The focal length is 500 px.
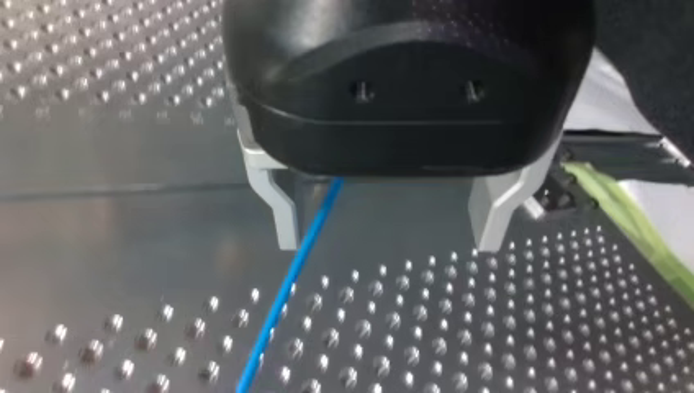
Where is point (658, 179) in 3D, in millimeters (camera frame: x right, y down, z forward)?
(361, -39, 589)

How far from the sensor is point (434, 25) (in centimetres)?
6.9

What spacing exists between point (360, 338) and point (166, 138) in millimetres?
154

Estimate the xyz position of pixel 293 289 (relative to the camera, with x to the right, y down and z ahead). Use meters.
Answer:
(-0.029, 0.038, 0.249)

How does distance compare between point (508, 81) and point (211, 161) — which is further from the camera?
point (211, 161)

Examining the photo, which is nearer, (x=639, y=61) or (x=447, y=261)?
(x=447, y=261)

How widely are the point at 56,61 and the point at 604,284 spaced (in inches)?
15.43

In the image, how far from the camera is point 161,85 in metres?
0.309

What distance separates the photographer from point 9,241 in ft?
0.668

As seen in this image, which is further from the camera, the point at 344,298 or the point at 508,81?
the point at 344,298

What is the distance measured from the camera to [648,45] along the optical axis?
774 mm

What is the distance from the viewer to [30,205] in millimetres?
218

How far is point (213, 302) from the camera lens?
0.738ft

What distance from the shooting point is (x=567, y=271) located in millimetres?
363

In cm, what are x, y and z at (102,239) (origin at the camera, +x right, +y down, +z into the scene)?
(-11.1, 1.2, 22.2)

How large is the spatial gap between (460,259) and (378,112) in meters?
0.254

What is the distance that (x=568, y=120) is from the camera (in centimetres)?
56.4

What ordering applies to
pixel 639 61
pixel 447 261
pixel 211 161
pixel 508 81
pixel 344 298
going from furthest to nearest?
pixel 639 61
pixel 447 261
pixel 211 161
pixel 344 298
pixel 508 81

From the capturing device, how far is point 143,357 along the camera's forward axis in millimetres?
196

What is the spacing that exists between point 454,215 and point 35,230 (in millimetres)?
248

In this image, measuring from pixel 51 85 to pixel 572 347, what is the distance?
0.337 metres

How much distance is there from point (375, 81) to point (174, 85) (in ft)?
0.892

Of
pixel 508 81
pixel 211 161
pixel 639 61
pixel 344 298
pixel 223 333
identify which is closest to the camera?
pixel 508 81
